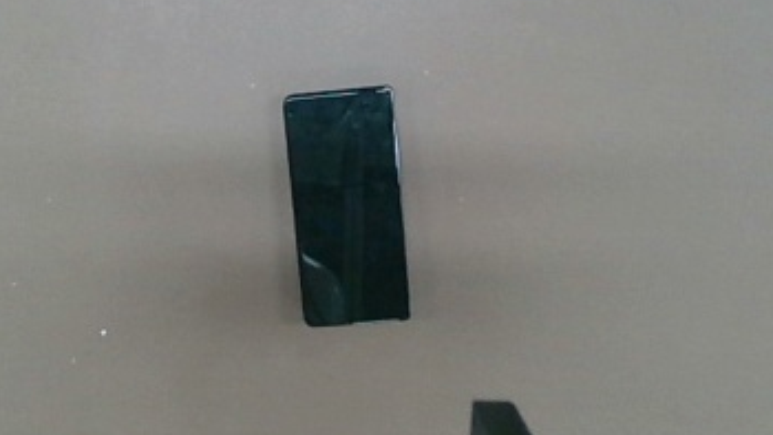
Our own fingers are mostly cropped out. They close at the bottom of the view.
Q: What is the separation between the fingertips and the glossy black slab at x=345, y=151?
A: about 0.396m
